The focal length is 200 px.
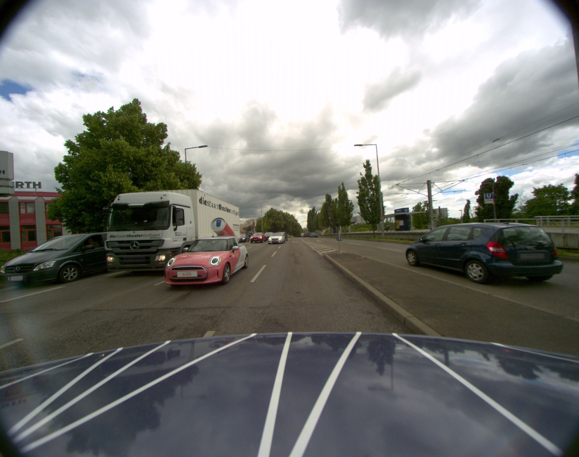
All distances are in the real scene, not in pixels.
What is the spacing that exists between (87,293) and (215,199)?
716cm

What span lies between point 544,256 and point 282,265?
26.1 feet

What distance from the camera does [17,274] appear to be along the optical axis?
655cm

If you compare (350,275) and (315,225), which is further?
(315,225)

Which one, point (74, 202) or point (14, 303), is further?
point (74, 202)

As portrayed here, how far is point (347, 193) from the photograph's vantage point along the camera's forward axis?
1470 inches

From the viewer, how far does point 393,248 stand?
15.4 meters

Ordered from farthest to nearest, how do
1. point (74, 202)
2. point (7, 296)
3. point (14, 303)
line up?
point (74, 202)
point (7, 296)
point (14, 303)

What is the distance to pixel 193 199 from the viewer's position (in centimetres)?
972

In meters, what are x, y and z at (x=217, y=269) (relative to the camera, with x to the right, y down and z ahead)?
(-2.06, 1.08, 5.67)

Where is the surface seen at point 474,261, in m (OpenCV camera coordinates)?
(4.69, 0.78, 5.20)

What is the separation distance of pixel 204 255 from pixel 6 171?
21483 mm

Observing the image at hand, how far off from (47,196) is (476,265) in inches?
1623

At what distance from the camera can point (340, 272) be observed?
724 cm

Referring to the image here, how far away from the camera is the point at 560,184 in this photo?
171ft

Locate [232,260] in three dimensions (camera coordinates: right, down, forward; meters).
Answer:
(-1.90, 0.96, 6.65)

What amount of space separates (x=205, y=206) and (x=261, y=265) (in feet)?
14.1

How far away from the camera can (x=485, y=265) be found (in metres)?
4.94

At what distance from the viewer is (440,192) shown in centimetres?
2582

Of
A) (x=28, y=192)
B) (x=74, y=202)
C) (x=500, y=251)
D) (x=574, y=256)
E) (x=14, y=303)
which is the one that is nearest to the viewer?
(x=574, y=256)

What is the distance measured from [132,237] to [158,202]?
1540 millimetres

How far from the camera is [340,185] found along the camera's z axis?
3741 centimetres

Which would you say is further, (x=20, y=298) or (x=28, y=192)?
(x=28, y=192)
